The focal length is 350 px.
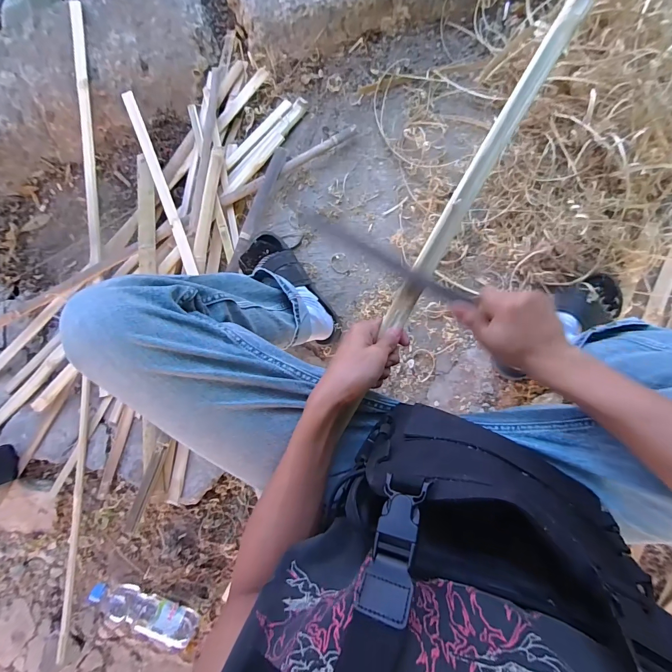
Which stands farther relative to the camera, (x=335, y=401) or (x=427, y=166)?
(x=427, y=166)

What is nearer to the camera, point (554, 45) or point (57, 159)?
point (554, 45)

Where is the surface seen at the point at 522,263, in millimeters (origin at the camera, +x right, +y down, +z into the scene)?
(395, -153, 744)

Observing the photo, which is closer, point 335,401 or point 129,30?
point 335,401

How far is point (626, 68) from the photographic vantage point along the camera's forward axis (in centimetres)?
66.0

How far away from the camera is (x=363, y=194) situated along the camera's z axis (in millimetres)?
825

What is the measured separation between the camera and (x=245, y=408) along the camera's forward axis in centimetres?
38.1

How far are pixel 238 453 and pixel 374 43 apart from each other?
3.091ft

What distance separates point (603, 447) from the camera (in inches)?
15.02

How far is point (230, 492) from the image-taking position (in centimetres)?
78.7

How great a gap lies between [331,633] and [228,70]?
1039 millimetres

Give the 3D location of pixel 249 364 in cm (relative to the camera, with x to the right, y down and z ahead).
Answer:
(-9.4, 3.1, 38.4)

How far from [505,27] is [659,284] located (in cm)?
65.1

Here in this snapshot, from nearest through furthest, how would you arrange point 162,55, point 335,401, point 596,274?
1. point 335,401
2. point 596,274
3. point 162,55

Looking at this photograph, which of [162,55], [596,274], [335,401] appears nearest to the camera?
[335,401]

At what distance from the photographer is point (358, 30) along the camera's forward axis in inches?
31.51

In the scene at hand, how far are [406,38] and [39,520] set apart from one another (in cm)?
138.7

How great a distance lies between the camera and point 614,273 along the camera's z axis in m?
0.720

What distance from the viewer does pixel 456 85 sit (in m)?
0.804

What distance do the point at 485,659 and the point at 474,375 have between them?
0.592 meters

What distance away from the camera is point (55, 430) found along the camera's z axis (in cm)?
78.3

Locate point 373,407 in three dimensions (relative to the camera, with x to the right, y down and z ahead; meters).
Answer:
(0.048, 0.090, 0.447)

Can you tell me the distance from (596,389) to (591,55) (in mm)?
746
